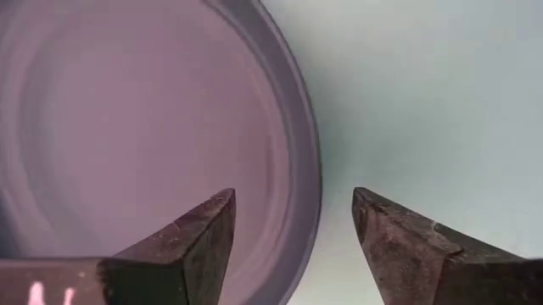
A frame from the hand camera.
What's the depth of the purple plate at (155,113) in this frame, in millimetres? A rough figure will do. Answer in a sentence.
From the viewpoint of this photo, the purple plate is 141 millimeters away.
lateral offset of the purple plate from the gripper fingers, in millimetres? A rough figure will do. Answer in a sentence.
The left/right displacement of the purple plate relative to the tool tip is 71 millimeters to the left.
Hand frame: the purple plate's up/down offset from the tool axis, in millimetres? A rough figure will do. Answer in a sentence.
In the tool frame, the up-or-down offset from the tool line to the purple plate is 27 millimeters up.
